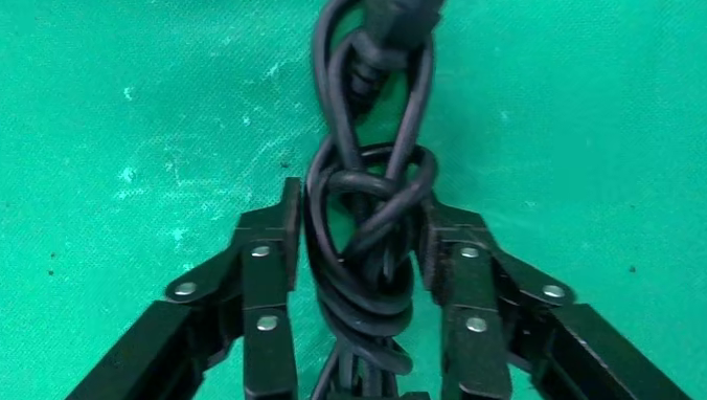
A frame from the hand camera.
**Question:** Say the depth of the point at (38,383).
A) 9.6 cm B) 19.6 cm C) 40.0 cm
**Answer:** B

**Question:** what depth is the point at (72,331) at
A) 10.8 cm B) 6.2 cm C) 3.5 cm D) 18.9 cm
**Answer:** D

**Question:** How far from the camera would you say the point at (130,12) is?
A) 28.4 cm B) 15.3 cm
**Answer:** B

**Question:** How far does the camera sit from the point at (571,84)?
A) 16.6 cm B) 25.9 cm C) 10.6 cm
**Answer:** A

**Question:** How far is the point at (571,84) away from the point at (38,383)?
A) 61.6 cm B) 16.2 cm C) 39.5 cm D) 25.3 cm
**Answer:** D

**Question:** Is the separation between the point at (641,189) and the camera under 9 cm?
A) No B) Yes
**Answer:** A

